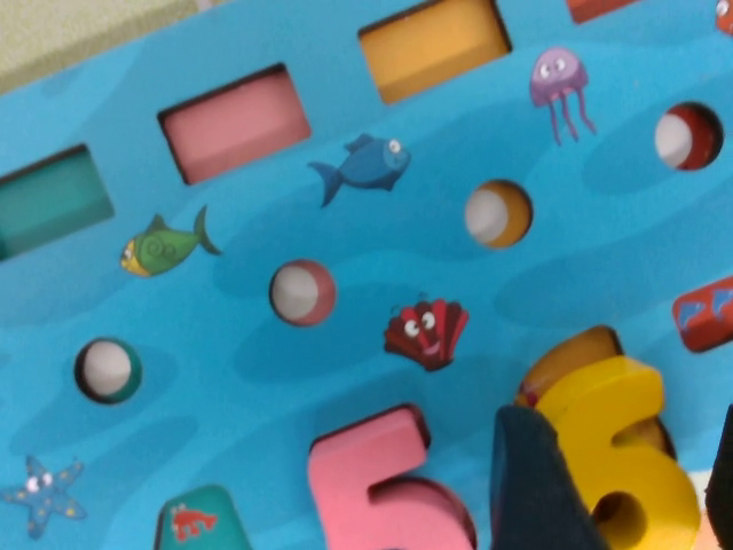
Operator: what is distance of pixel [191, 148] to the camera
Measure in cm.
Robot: approximately 13.3 centimetres
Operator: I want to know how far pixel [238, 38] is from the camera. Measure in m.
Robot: approximately 0.130 metres
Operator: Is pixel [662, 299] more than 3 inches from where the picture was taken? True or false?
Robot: true
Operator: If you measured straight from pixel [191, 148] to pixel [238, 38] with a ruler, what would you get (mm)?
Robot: approximately 22 millimetres
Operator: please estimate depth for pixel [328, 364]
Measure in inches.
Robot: approximately 5.2 inches
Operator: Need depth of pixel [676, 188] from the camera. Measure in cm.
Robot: approximately 13.1 centimetres
